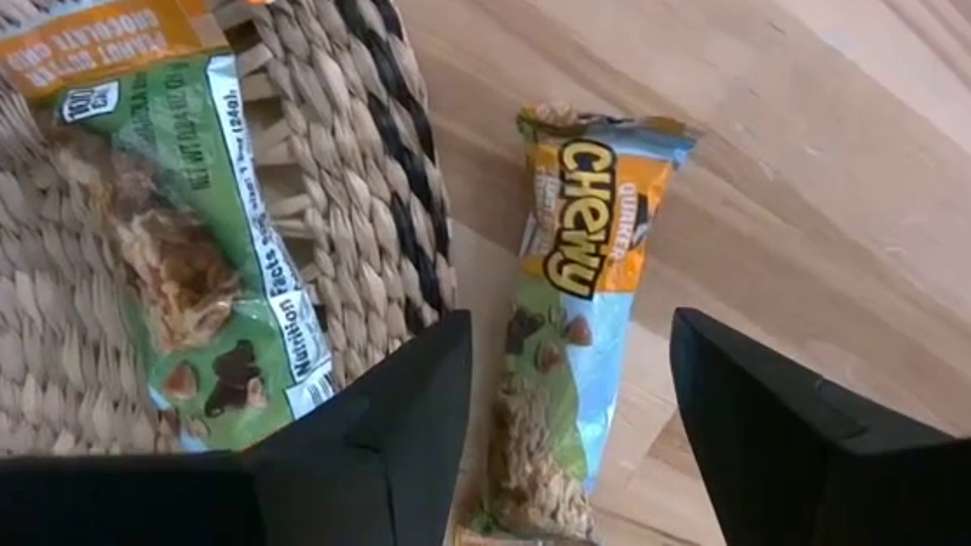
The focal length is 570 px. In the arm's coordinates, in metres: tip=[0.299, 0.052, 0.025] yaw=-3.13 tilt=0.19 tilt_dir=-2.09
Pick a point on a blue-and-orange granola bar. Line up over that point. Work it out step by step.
Blue-and-orange granola bar: at (570, 292)
Going straight down, the gripper lands at: (545, 289)
Gap right in the picture: about 0.006 m
Gap up in the picture: about 0.000 m
Picture right, in the arm's axes = (cos(yaw), sin(yaw)) = (cos(-3.13), sin(-3.13)) = (-1.000, -0.012)
Picture up, in the arm's axes = (-sin(yaw), cos(yaw)) = (0.012, -1.000)
Move = gap right * picture right + gap up * picture up = 0.006 * (-1.000, -0.012) + 0.000 * (0.012, -1.000) = (-0.006, 0.000) m
Target = tip + move = (0.299, 0.052) + (-0.006, 0.000) = (0.293, 0.052) m
Distance to move = sqrt((-0.006)^2 + 0.000^2) = 0.006 m
Lined up already (within 0.02 m)? 0.006 < 0.02, so yes
